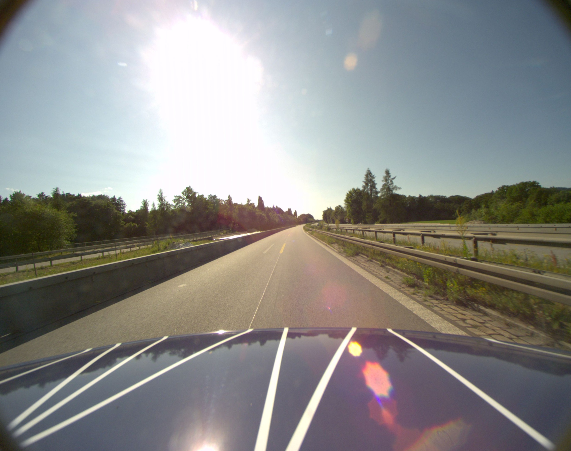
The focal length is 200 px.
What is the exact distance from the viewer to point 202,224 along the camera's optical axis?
64.4 meters

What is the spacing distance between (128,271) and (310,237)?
20.7m

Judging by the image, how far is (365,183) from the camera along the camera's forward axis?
51516mm

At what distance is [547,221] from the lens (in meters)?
14.1

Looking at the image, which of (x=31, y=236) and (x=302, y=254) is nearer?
(x=302, y=254)

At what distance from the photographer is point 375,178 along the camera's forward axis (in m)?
51.8

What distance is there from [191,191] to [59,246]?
41631 millimetres

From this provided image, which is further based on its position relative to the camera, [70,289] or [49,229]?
[49,229]

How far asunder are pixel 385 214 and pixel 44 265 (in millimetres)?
49993

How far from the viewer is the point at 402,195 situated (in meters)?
43.6

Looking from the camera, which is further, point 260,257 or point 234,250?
point 234,250

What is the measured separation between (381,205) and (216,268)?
1705 inches

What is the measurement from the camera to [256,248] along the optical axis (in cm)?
1450

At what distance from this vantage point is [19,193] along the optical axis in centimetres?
2394

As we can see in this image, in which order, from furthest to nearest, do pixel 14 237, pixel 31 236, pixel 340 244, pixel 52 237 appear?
pixel 52 237, pixel 31 236, pixel 14 237, pixel 340 244

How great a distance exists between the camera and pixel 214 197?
7351 cm

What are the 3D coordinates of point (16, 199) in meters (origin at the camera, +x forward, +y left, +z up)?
(23.86, 32.10, 3.36)

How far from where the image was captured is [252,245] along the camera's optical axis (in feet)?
56.9

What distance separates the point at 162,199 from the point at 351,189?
5354 centimetres

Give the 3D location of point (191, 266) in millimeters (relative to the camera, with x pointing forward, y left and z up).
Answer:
(8093, 3857, -1570)

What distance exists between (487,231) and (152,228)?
5514 centimetres

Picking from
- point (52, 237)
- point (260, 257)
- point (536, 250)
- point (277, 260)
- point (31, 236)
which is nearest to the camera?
point (536, 250)

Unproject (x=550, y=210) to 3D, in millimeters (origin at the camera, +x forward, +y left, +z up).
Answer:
(14230, -18717, 1211)
